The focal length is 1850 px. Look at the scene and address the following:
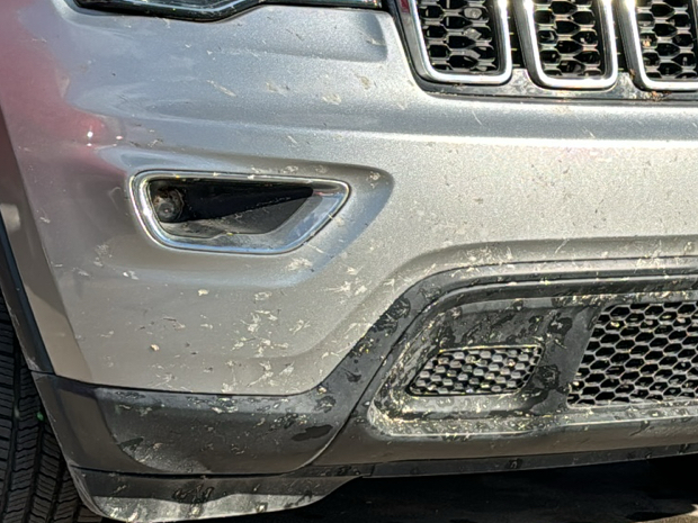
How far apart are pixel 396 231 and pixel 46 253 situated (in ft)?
1.67

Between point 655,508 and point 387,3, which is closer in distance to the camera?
point 387,3

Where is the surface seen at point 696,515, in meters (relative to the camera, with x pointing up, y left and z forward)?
(-0.55, -0.75, 4.01)

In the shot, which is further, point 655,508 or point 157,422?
point 655,508

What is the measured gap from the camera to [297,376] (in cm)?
271

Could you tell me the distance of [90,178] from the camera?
262 centimetres

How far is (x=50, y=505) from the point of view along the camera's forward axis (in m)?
2.97

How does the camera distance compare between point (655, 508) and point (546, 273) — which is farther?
point (655, 508)

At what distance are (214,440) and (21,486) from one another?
0.37 m

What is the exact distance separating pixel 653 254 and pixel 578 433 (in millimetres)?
323

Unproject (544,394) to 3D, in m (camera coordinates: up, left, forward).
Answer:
(-0.21, -0.31, 2.91)

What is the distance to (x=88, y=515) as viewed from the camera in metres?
3.03

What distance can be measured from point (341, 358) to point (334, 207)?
0.75 ft

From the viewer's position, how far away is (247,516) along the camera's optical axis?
12.8 ft

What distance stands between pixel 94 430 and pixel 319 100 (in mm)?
585

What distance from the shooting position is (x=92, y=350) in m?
2.67

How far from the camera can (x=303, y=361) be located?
8.85 feet

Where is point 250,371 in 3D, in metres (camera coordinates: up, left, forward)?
(-0.16, 0.14, 2.69)

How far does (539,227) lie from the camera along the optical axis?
274 cm

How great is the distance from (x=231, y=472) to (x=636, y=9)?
38.2 inches

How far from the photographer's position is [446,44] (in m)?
2.77
